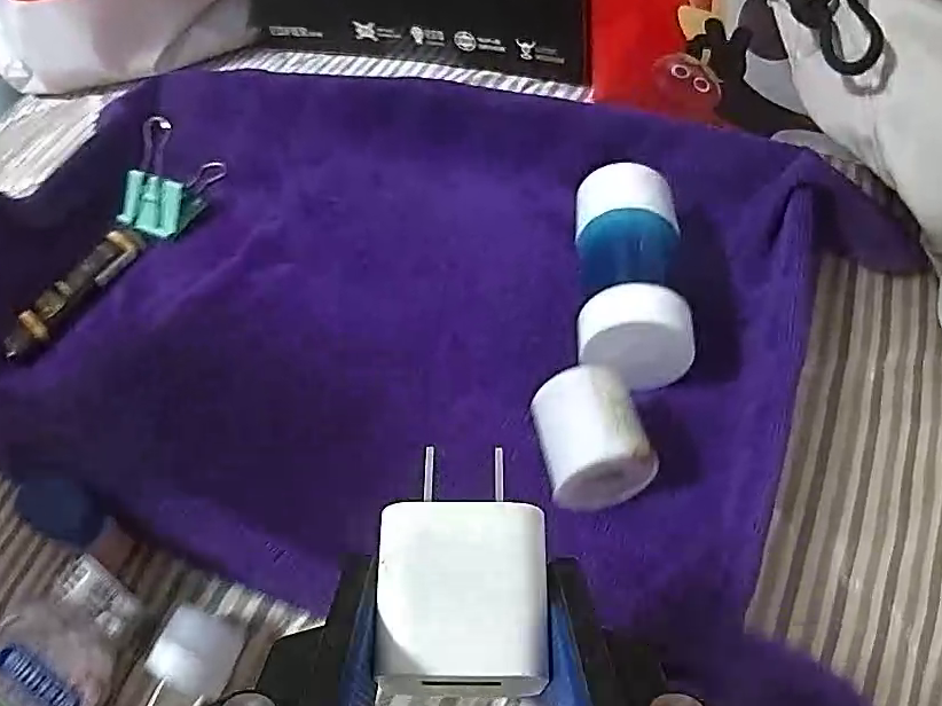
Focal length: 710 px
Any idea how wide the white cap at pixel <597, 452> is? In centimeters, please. About 2.8 centimeters
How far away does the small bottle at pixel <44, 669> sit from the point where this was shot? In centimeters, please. About 16.4 centimeters
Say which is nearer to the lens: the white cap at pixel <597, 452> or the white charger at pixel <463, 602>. The white charger
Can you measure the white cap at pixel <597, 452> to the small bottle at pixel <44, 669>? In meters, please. About 0.168 meters
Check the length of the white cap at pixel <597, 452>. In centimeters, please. About 4.1 centimeters
